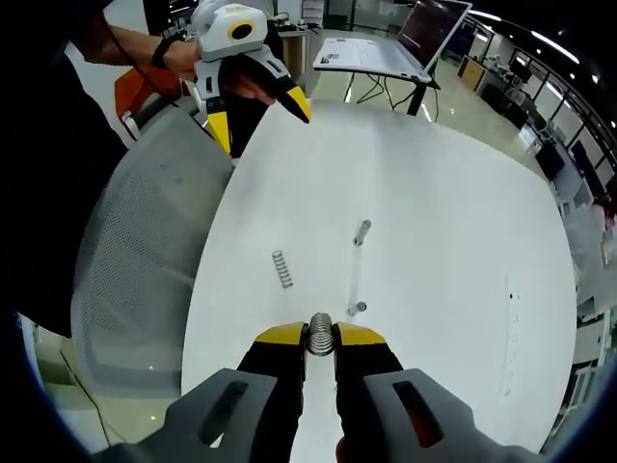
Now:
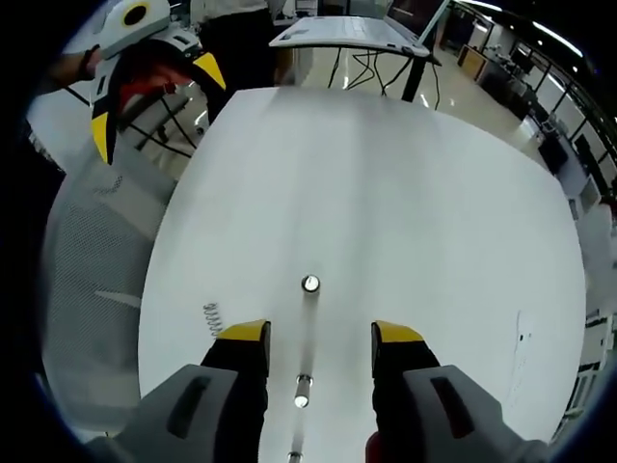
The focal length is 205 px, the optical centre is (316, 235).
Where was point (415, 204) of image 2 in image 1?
[420, 194]
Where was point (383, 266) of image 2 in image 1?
[400, 235]
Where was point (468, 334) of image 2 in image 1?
[466, 289]
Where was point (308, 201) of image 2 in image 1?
[345, 190]
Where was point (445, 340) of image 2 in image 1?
[450, 291]
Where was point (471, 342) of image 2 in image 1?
[470, 296]
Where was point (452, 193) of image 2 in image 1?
[447, 188]
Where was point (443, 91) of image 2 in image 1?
[443, 103]
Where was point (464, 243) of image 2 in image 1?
[457, 223]
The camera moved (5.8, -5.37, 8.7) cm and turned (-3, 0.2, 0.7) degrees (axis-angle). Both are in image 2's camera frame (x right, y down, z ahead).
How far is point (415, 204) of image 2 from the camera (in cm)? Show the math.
Same point in image 1: (420, 194)
Lens distortion: too large to triangulate
Depth ≈ 25.2 cm
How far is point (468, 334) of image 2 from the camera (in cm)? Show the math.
Same point in image 1: (466, 289)
Lens distortion: too large to triangulate
Depth ≈ 18.6 cm
